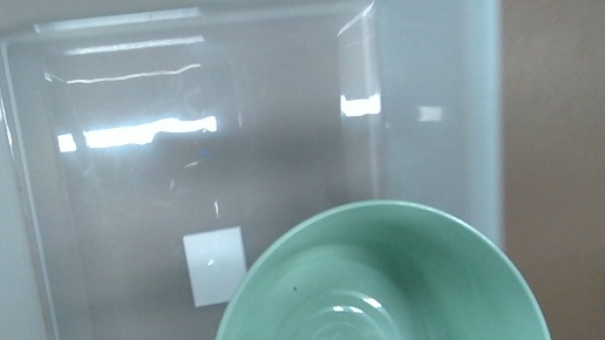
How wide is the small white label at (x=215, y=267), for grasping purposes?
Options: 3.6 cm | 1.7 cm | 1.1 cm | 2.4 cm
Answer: 3.6 cm
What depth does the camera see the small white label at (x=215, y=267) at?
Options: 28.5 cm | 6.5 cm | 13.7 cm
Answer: 28.5 cm
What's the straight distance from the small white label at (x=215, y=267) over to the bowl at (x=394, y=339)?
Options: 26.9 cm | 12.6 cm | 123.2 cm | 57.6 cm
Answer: 12.6 cm
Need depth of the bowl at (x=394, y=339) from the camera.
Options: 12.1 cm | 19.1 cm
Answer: 19.1 cm
